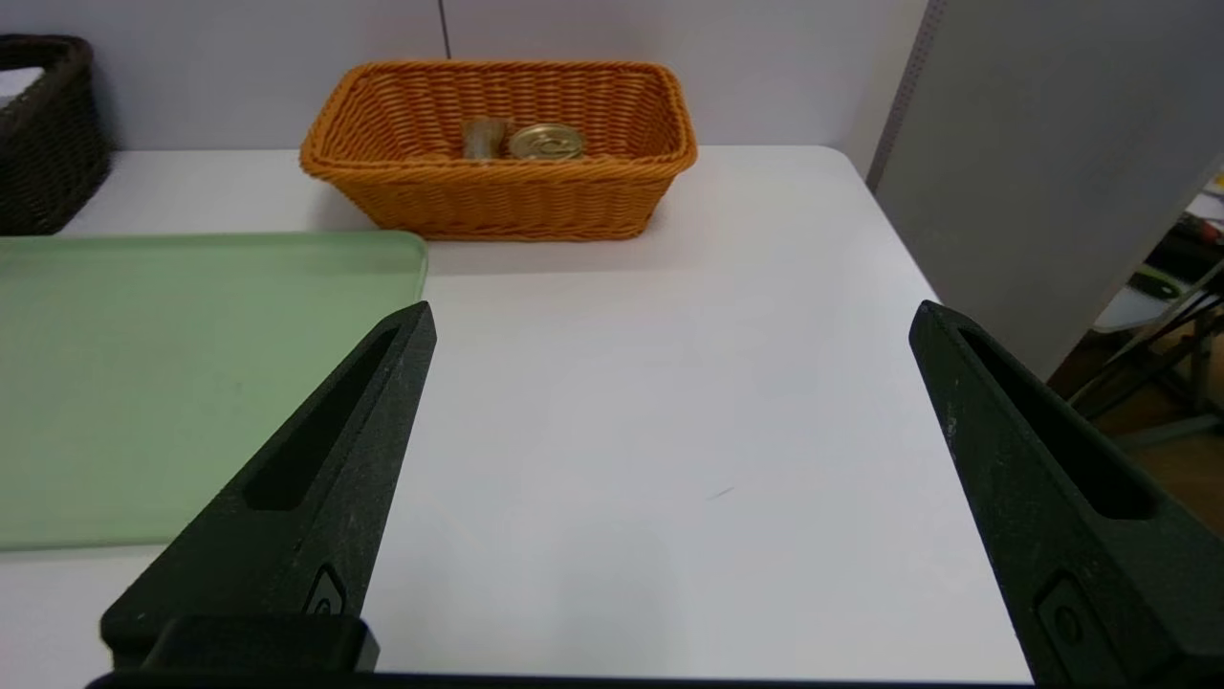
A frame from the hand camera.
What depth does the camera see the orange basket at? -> about 18.1 inches
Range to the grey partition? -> about 30.1 inches
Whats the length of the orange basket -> about 11.4 inches
